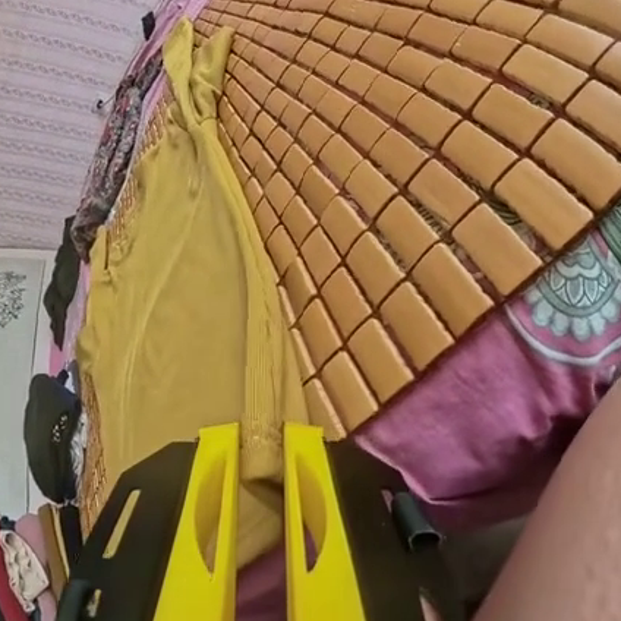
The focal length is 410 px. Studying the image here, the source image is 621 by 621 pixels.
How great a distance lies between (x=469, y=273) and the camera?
0.150 metres

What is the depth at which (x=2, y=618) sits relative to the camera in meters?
0.473

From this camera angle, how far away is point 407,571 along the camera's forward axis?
6.5 centimetres

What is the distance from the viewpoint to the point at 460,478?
0.538ft

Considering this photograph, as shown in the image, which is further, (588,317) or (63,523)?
(63,523)

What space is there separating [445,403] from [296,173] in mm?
167

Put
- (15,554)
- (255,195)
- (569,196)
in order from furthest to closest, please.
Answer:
(15,554) → (255,195) → (569,196)

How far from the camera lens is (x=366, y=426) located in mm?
174

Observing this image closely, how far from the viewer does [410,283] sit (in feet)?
0.555

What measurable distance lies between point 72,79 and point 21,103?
227mm

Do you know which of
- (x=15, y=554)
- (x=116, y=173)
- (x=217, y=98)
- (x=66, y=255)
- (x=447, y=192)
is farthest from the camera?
(x=66, y=255)

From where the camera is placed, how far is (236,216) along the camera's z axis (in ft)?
0.953

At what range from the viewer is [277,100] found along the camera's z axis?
11.73 inches

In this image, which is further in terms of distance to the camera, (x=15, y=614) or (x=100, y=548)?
(x=15, y=614)

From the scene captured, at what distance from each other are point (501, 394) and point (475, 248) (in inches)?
2.18

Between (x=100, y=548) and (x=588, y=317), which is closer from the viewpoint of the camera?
(x=100, y=548)

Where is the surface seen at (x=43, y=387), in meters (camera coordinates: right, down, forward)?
(-0.576, 0.138, 0.759)

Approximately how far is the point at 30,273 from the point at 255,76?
175.5 centimetres

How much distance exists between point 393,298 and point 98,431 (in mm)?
610

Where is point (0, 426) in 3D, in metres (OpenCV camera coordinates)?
(-1.018, 0.324, 1.068)

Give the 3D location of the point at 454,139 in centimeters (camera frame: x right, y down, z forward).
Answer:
(6.0, -7.3, 16.6)

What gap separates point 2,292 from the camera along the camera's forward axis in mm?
1478

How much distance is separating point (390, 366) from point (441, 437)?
37 millimetres
